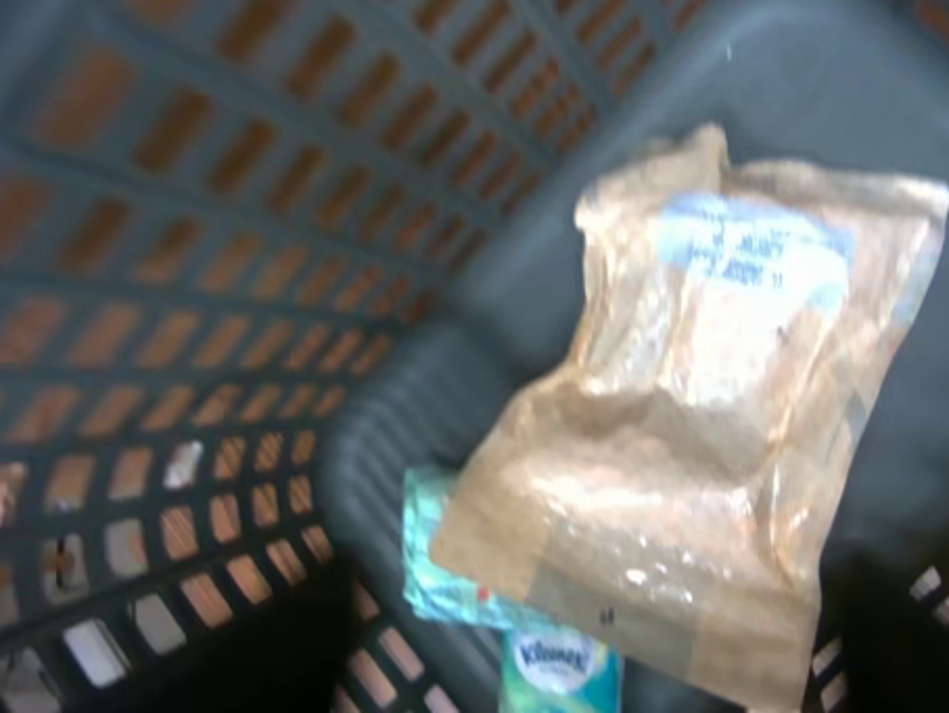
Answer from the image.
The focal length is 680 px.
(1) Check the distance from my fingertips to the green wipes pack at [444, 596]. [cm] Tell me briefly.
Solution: I'd put it at 23.7 centimeters.
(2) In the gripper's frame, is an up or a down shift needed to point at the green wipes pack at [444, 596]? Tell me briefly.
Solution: Move down.
